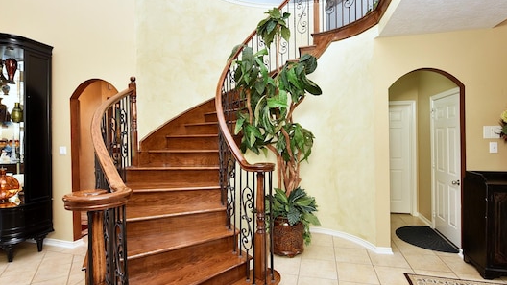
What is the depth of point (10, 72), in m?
3.309
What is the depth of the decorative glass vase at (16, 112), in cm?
330.7
